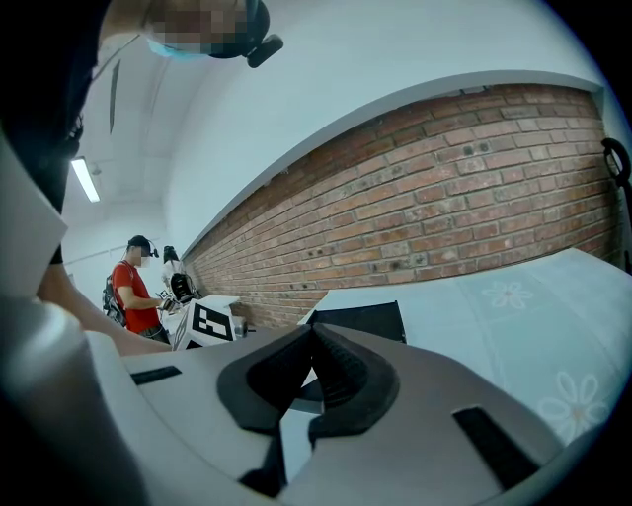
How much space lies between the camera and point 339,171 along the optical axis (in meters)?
0.594

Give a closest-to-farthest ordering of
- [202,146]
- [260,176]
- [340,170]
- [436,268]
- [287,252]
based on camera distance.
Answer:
[436,268] → [340,170] → [260,176] → [287,252] → [202,146]

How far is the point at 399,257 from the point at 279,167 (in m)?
0.674

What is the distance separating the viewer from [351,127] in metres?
0.474

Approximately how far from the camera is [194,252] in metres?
1.958

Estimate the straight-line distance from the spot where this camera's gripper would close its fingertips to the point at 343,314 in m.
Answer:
0.316

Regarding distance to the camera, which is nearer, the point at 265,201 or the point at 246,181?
the point at 246,181

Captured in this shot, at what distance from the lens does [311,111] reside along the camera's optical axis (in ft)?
1.465

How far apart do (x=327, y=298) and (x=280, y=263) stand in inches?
15.38

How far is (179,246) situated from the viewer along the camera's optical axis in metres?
2.040

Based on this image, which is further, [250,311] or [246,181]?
[250,311]

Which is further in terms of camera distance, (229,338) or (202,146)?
(202,146)

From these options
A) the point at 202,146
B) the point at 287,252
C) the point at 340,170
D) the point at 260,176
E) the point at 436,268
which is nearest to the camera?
the point at 436,268

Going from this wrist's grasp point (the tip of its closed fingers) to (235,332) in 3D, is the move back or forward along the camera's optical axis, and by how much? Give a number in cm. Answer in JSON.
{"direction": "forward", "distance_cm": 6.8}

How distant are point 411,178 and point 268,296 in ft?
3.693

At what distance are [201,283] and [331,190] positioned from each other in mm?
2550

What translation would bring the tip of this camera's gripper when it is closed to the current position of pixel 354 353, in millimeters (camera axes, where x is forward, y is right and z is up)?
(-43, 26, 3)

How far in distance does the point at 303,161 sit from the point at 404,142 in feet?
1.485

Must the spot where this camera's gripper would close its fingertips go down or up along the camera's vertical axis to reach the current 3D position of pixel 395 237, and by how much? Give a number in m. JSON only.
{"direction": "up", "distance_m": 0.103}

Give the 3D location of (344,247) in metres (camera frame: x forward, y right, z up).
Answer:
(0.668, 0.129, 0.014)

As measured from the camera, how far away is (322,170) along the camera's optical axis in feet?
2.069

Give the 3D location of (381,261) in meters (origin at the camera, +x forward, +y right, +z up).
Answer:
(0.591, 0.275, -0.045)

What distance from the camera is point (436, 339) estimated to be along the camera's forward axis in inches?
10.30

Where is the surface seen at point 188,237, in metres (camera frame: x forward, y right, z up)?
(1.559, -1.625, 0.164)

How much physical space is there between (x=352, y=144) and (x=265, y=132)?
412 mm

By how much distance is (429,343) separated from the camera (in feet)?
0.868

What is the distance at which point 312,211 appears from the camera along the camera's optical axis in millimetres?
712
